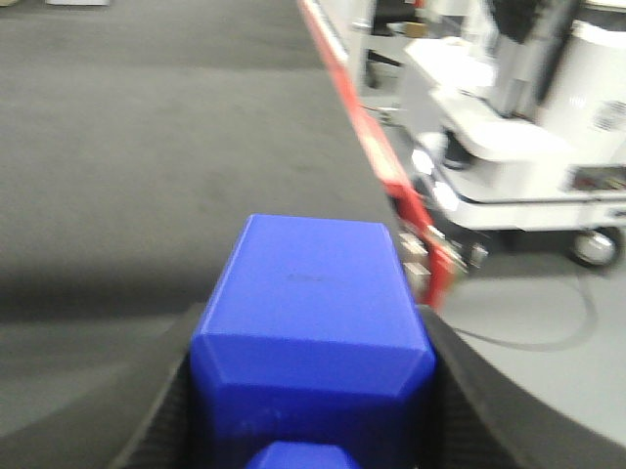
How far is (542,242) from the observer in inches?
76.40

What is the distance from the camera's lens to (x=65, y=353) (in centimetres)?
44.0

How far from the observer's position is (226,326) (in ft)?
0.298

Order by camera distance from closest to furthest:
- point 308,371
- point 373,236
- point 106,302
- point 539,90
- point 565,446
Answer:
1. point 565,446
2. point 308,371
3. point 373,236
4. point 106,302
5. point 539,90

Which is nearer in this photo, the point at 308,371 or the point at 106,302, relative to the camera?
the point at 308,371

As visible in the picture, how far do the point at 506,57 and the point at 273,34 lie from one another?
809 mm

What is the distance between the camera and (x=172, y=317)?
1.640ft

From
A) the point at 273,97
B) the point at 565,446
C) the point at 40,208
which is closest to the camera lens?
the point at 565,446

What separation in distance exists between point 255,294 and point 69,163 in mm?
623

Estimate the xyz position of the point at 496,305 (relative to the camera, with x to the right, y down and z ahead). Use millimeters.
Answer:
(628, 298, 1671)

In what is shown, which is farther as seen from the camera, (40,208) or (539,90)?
(539,90)

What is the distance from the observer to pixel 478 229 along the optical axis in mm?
1684

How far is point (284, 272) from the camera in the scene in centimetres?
11.5

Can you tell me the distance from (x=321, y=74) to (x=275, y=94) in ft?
0.540

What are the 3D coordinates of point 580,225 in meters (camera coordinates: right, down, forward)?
(0.947, 0.023, 1.733)

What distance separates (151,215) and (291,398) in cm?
50.7

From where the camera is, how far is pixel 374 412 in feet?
0.288

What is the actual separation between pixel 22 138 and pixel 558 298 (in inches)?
66.58

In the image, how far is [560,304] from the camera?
170.3cm

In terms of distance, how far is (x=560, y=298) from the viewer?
1727mm

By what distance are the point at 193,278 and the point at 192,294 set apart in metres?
0.017

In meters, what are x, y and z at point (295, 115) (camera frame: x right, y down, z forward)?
(-0.029, -0.178, 0.839)

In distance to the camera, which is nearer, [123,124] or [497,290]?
[123,124]
